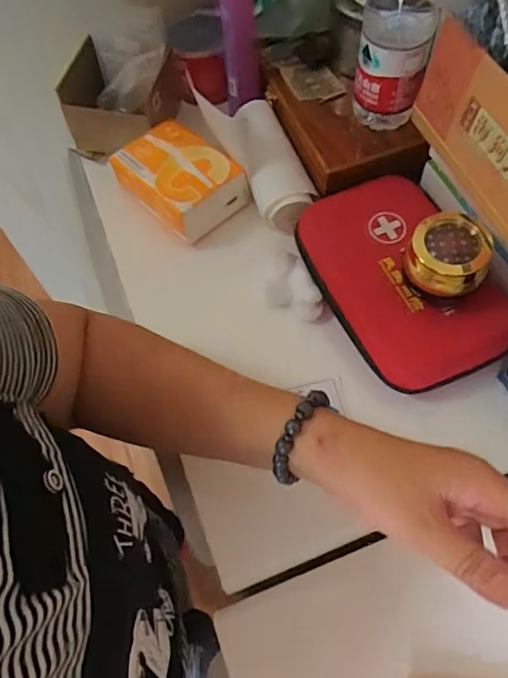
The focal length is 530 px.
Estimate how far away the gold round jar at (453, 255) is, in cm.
42.1
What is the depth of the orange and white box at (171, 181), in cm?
56.0
